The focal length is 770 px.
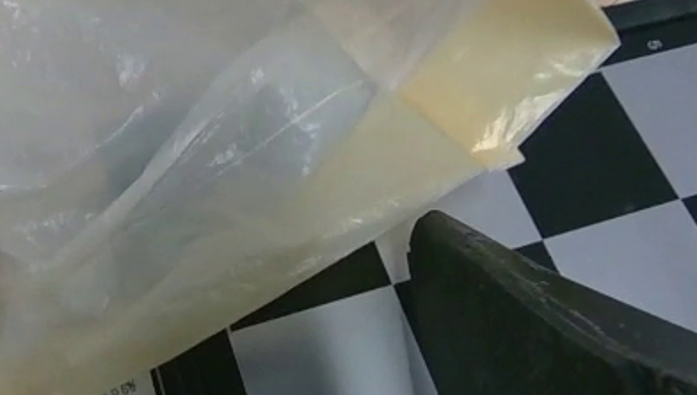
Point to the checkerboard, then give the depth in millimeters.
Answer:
[669,182], 190 millimeters

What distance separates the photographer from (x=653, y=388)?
0.078 meters

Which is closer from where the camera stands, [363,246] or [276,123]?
[276,123]

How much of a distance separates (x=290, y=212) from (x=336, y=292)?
0.072 feet

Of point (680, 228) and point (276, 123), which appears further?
point (680, 228)

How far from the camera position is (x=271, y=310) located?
0.158m

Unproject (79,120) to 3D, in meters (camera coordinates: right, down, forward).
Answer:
(-0.055, -0.016, 0.150)

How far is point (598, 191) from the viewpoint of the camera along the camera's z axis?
0.609ft

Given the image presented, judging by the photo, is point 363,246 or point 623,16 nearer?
point 363,246

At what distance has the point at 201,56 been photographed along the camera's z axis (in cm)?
15.1

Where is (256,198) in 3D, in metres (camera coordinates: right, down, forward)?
(-0.018, 0.000, 0.148)

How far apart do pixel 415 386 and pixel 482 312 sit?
0.149 ft

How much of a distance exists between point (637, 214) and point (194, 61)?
0.104m

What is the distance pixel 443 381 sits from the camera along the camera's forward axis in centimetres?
13.8

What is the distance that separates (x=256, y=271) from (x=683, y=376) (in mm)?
87

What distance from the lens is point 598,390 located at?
0.087 m

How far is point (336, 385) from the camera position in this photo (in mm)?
155

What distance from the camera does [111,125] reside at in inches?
5.94
